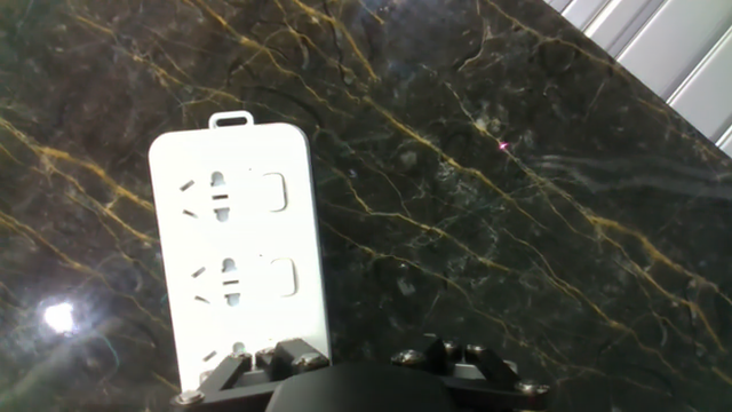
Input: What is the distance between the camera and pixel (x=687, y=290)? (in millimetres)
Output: Looks like 300 mm.
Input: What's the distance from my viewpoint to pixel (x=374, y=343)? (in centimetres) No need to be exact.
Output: Its depth is about 29 cm.
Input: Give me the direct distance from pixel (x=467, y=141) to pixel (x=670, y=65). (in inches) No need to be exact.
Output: About 5 in.
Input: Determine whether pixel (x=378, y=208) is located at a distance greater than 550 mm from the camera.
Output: No
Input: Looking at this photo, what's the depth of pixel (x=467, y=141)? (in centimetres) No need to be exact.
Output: Roughly 28 cm from the viewpoint.
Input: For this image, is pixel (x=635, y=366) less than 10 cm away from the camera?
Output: No
